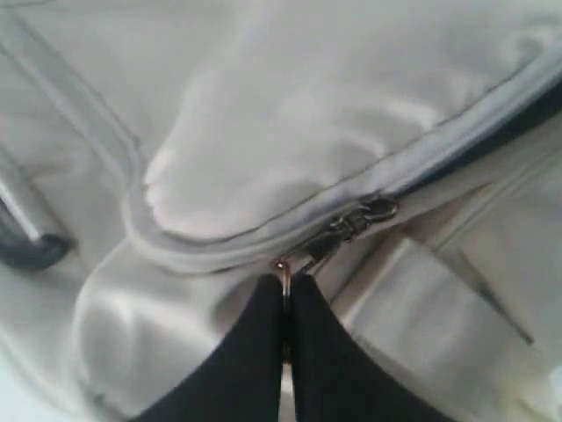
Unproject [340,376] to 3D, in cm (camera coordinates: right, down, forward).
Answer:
(1.0, 3.0, 7.1)

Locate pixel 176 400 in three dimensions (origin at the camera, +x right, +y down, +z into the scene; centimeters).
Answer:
(-1.5, 3.1, 6.4)

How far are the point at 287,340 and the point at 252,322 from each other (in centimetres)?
1.8

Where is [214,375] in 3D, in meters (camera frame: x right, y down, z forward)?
(-0.011, 0.030, 0.071)

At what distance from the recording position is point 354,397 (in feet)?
0.212

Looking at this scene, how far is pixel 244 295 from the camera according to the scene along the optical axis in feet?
0.538

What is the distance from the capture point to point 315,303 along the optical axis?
98 millimetres

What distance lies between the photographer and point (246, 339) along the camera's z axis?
0.084 m

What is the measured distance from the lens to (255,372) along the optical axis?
0.237 feet

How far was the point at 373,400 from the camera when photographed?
0.064m

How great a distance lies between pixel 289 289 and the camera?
106 mm

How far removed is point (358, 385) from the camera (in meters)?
0.068

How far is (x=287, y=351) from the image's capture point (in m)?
0.106

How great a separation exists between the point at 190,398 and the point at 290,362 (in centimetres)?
4.7
